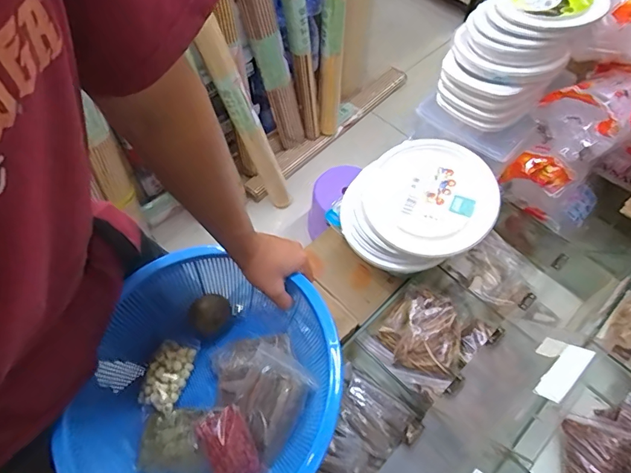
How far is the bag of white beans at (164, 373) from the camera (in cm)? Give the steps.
Edges: (188, 344), (156, 412)
Physical size ≈ 10.3 cm
Apparent size = √((188 - 156)² + (412 - 344)²) = 75 px
Focal length ≈ 450 px
Depth = focal length · physical size / apparent size = 450 · 10.3 / 75 = 61.8 cm
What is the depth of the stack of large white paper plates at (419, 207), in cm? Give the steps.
Edges: (340, 204), (500, 204)
Physical size ≈ 28.1 cm
Apparent size = 500 - 340 = 160 px
Depth = focal length · physical size / apparent size = 450 · 28.1 / 160 = 79.0 cm
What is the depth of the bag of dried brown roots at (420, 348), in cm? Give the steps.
Edges: (458, 298), (393, 374)
Physical size ≈ 16.8 cm
Apparent size = √((458 - 393)² + (374 - 298)²) = 100 px
Depth = focal length · physical size / apparent size = 450 · 16.8 / 100 = 75.6 cm
